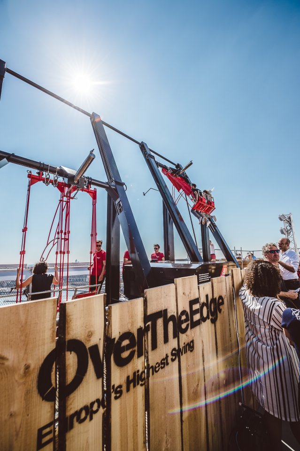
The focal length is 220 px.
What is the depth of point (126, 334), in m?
1.387
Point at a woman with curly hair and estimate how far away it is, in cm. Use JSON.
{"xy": [39, 280], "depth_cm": 337.1}
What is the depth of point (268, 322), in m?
1.724
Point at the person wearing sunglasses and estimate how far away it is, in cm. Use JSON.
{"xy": [98, 267], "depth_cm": 411.1}
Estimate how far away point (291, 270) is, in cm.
367.3
